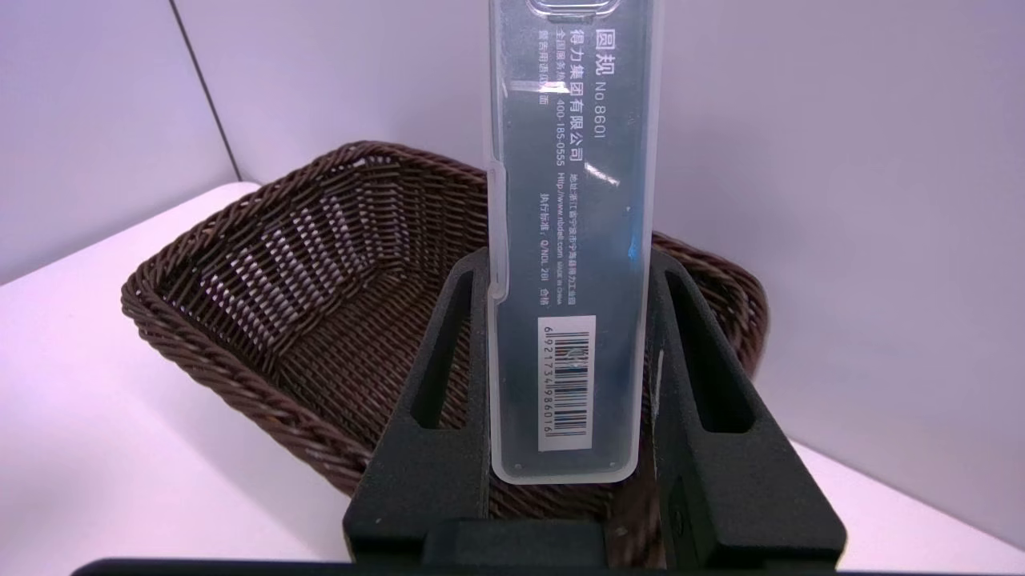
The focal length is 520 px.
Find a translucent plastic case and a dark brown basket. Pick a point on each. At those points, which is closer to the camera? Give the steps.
Translucent plastic case: at (572, 239), depth ≈ 10.3 cm
Dark brown basket: at (239, 263), depth ≈ 32.2 cm
Comparison: 10.3 < 32.2
Closer: translucent plastic case
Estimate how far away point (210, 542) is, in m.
0.270
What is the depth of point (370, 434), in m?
0.312
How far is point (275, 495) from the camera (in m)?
0.290
